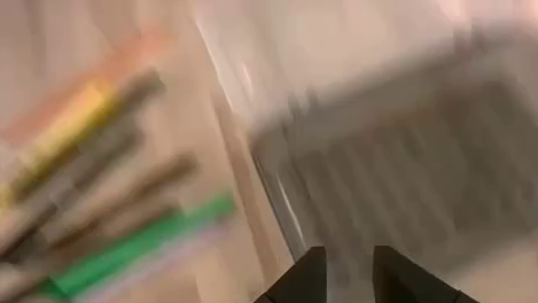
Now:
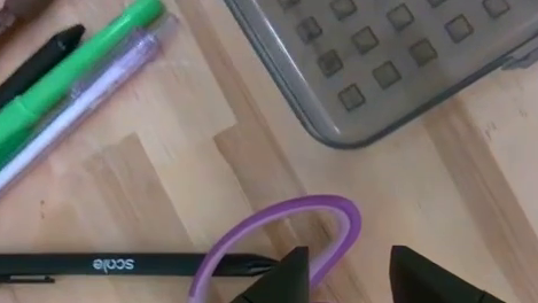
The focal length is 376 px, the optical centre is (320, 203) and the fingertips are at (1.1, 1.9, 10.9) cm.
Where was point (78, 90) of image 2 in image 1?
[166, 246]
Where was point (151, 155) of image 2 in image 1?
[201, 293]
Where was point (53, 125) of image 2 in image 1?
[143, 269]
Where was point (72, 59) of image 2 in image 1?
[169, 225]
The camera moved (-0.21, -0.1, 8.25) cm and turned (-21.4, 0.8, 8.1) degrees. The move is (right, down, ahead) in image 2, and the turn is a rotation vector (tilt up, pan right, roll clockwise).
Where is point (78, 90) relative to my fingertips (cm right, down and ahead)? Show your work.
Same point in image 1: (166, 246)
Lens distortion: small
Corrected for the turn = (166, 246) rotated by (21.4, -0.8, -8.1) degrees = (155, 126)
Shift in x = 155 − 78 = 77 px
Pixels from centre = 155 − 320 = -165 px
Depth = (focal length × move right − pixels from centre × move ahead) ÷ shift = (376 × (-0.21) − (-165) × 8.25) ÷ 77 = (-78.96 − (-1361.25)) ÷ 77 = 1282.29 ÷ 77 = 16.7 cm
Right of the camera ≈ -10.9 cm
Down from the camera ≈ -5.1 cm
From the fingertips = (right, down, depth) − fingertips = (-10.9, -5.1, 16.7) − (1.1, 1.9, 10.9) = (-12.0, -7.0, 5.8) cm
Is that point where the fingertips would close? no
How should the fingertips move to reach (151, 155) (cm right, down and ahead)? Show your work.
Same point in image 1: (201, 293)
Lens distortion: small
Corrected for the turn = (201, 293) rotated by (21.4, -0.8, -8.1) degrees = (202, 167)
Shift in x = 202 − 151 = 51 px
Pixels from centre = 202 − 320 = -118 px
Depth = (focal length × move right − pixels from centre × move ahead) ÷ shift = (376 × (-0.21) − (-118) × 8.25) ÷ 51 = (-78.96 − (-973.5)) ÷ 51 = 894.54 ÷ 51 = 17.5 cm
Right of the camera = (x − centre x) × depth ÷ focal length = (151 − 320) × 17.5 ÷ 376 = -7.9 cm
Down from the camera = (y − centre y) × depth ÷ focal length = (155 − 203) × 17.5 ÷ 376 = -2.2 cm
From the fingertips = (right, down, depth) − fingertips = (-7.9, -2.2, 17.5) − (1.1, 1.9, 10.9) = (-9.0, -4.1, 6.6) cm
Is that point where the fingertips would close? no
